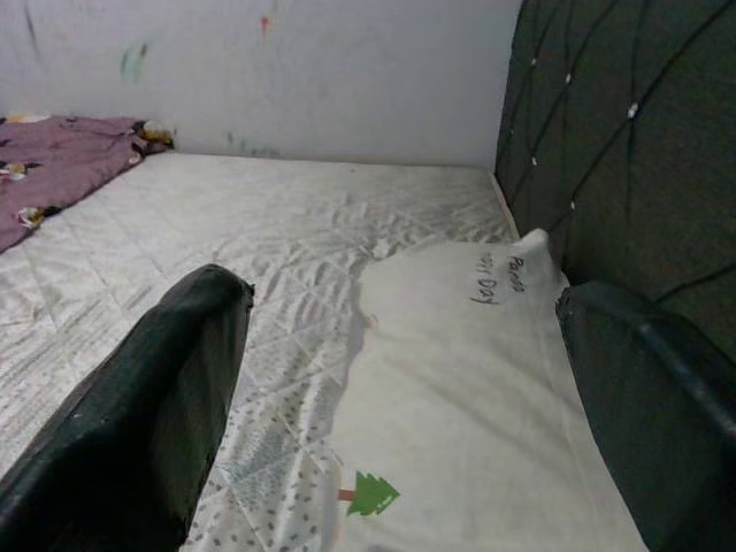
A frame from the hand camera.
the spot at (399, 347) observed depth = 0.51 m.
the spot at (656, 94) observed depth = 0.52 m.
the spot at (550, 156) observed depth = 0.87 m.
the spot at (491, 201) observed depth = 1.23 m.
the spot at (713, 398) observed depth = 0.06 m.
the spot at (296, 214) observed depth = 1.14 m.
